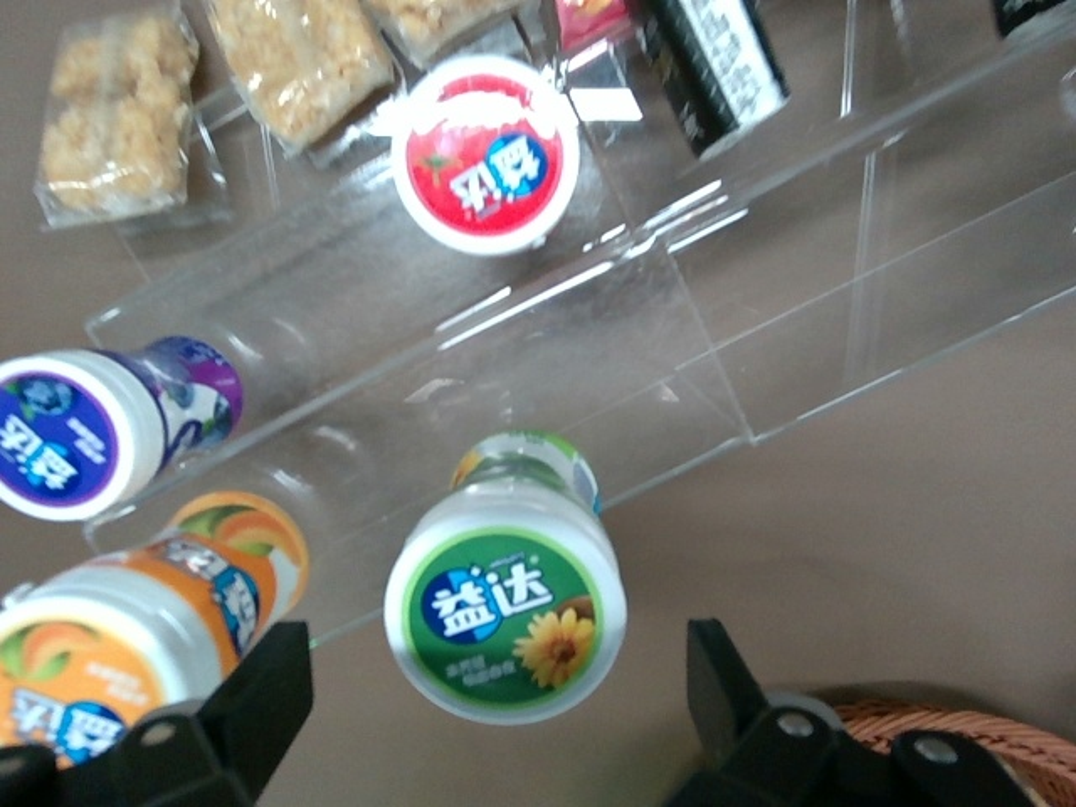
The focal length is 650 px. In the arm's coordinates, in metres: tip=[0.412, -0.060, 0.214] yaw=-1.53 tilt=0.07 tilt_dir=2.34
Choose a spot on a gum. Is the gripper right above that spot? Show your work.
Gum: at (506, 607)
Going straight down, the gripper lands at: (504, 627)
Offset right in the image ≈ 0.001 m
Offset up in the image ≈ 0.009 m
Image right, in the arm's axes = (cos(yaw), sin(yaw)) = (cos(-1.53), sin(-1.53)) = (0.041, -0.999)
Image up, in the arm's axes = (-sin(yaw), cos(yaw)) = (0.999, 0.041)
Move = offset right × image right + offset up × image up = 0.001 × (0.041, -0.999) + 0.009 × (0.999, 0.041) = (0.009, -0.001) m
Goal = tip + move = (0.412, -0.060) + (0.009, -0.001) = (0.421, -0.061) m
Length of the move = √(0.009² + (-0.001)²) = 0.009 m
Lined up (within 0.02 m)? 0.009 < 0.02, so yes
